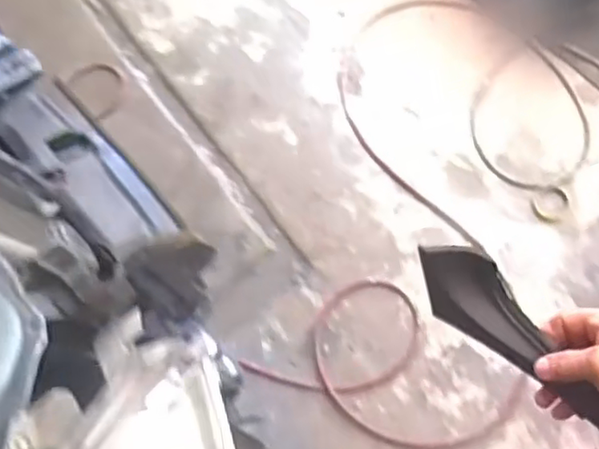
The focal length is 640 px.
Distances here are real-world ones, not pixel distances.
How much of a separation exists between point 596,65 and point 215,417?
4.063ft

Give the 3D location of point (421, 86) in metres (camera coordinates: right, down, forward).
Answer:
(0.301, -0.341, 1.542)

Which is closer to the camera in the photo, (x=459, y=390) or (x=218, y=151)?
(x=459, y=390)

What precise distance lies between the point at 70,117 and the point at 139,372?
0.616 meters

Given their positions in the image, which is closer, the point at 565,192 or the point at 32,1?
the point at 565,192

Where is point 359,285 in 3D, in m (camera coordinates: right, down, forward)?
(0.137, 0.136, 1.420)

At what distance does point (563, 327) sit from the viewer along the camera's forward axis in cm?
50.0

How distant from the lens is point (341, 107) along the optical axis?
5.013 ft

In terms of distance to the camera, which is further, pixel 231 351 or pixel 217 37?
pixel 217 37

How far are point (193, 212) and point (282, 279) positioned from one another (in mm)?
253

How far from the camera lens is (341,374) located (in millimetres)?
1376

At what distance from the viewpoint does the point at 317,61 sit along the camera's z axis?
1.578m

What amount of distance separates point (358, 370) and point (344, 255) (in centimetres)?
25.3

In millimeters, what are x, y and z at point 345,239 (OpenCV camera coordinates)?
(107, 34, 1453)

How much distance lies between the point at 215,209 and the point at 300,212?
0.621 ft

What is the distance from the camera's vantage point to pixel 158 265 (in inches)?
31.19

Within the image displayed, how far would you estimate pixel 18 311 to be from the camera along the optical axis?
0.613 m

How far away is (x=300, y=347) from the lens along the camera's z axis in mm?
1397

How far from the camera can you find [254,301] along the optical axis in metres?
1.439

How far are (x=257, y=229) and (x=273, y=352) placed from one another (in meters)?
0.277

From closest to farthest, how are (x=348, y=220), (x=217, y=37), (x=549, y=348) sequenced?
(x=549, y=348), (x=348, y=220), (x=217, y=37)

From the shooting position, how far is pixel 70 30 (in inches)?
65.16

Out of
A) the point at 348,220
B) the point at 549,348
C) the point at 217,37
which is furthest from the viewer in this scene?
the point at 217,37
